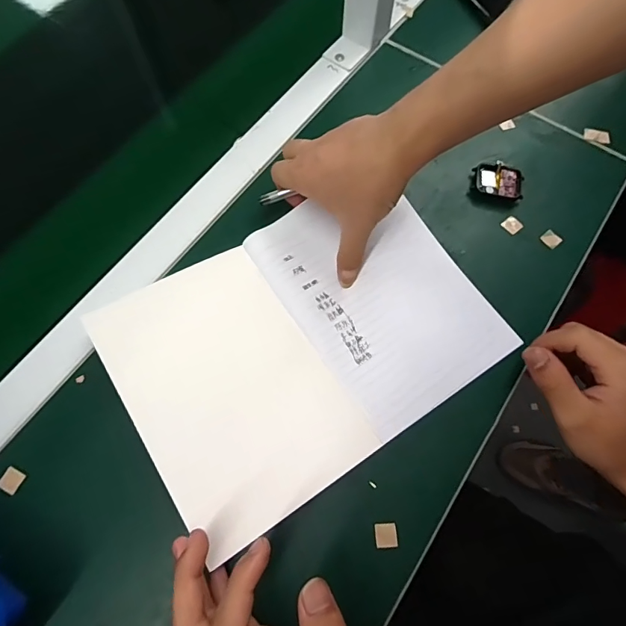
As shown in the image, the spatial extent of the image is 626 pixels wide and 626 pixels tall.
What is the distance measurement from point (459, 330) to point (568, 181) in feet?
0.648

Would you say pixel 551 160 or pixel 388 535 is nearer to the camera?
pixel 388 535

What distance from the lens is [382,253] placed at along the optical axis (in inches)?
15.37

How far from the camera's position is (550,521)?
93.7 cm

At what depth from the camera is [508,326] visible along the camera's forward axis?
365mm

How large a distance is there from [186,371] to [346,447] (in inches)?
5.65

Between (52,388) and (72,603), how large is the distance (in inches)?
6.08

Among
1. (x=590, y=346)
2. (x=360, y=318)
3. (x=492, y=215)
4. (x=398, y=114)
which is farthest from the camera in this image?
(x=492, y=215)

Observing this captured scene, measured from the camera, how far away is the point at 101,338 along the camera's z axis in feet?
1.097

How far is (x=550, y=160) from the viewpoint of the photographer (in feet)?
1.408

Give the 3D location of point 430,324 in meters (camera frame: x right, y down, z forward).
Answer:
(0.101, 0.010, 0.370)

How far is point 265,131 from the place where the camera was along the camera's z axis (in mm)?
443

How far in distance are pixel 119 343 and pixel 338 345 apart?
0.176 meters

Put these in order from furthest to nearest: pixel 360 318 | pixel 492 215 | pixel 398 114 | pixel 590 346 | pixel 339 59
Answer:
pixel 339 59, pixel 492 215, pixel 360 318, pixel 590 346, pixel 398 114

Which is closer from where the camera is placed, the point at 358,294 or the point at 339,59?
the point at 358,294

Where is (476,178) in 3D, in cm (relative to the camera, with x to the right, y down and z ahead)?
(16.0, -13.1, 41.8)

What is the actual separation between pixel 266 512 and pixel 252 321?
0.540ft

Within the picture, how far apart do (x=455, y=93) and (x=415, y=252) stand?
0.532 ft

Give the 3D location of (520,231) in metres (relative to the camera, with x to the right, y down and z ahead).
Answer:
(0.195, -0.077, 0.404)

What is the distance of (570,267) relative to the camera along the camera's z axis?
395 millimetres

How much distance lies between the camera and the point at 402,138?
26.9 centimetres

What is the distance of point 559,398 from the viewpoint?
311mm
